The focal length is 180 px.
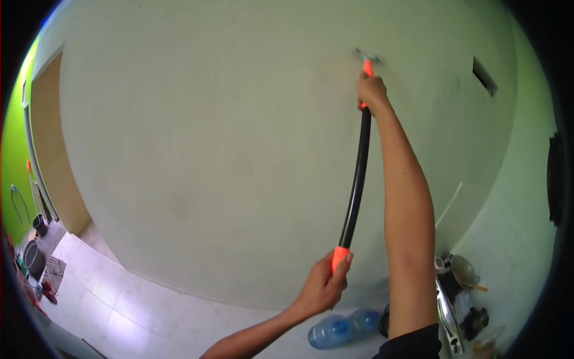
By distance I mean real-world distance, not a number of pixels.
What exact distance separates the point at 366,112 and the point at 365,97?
39 mm

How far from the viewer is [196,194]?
652 mm

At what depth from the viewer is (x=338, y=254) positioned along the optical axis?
0.29m

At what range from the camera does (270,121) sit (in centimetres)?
53.9

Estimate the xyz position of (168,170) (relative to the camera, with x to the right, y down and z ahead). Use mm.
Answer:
(-422, -33, 602)

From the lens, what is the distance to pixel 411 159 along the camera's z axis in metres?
0.23

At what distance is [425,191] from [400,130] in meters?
0.11

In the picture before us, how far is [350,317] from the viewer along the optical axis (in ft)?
3.43

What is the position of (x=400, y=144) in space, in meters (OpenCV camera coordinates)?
(0.194, -0.058, 0.249)

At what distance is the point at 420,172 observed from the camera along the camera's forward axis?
22.3cm

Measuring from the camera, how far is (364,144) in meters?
0.33

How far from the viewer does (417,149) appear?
1.640ft

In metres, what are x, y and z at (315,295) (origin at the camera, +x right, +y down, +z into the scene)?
(0.055, 0.180, 0.243)

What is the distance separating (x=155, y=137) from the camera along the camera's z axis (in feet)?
1.73

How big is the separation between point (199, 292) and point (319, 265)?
4.021ft

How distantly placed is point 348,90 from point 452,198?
81.9 cm
